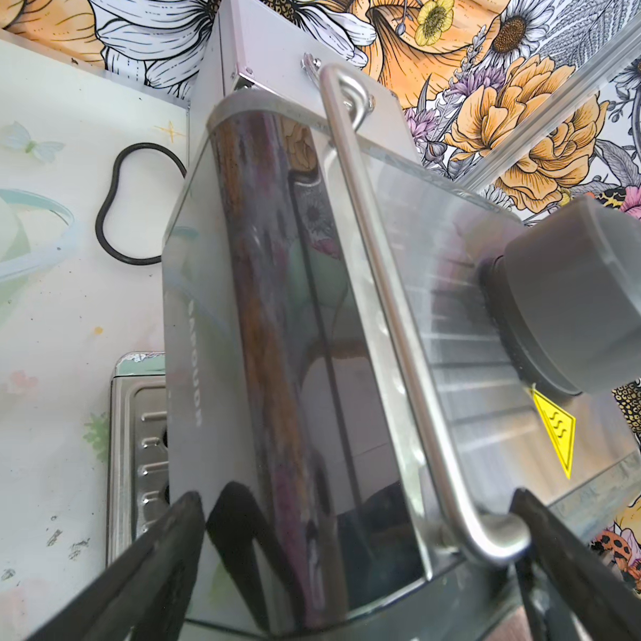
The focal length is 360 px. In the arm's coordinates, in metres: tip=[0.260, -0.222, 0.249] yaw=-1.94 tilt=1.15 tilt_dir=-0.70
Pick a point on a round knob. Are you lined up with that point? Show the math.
Round knob: pixel (586, 283)
Spot straight below the gripper: (360, 513)
Gap right in the picture ≈ 0.065 m
Gap up in the picture ≈ 0.069 m
Picture right, in the arm's axes = (cos(yaw), sin(yaw)) = (cos(-1.94), sin(-1.94)) = (-0.361, -0.933)
Picture up, in the arm's axes = (-sin(yaw), cos(yaw)) = (0.933, -0.361)
Move = gap right × picture right + gap up × picture up = 0.065 × (-0.361, -0.933) + 0.069 × (0.933, -0.361) = (0.041, -0.086) m
Target = tip + move = (0.260, -0.222) + (0.041, -0.086) = (0.301, -0.308) m
Distance to move = √(0.041² + (-0.086)²) = 0.095 m
Lined up (within 0.02 m)? 0.095 ≥ 0.02, so no
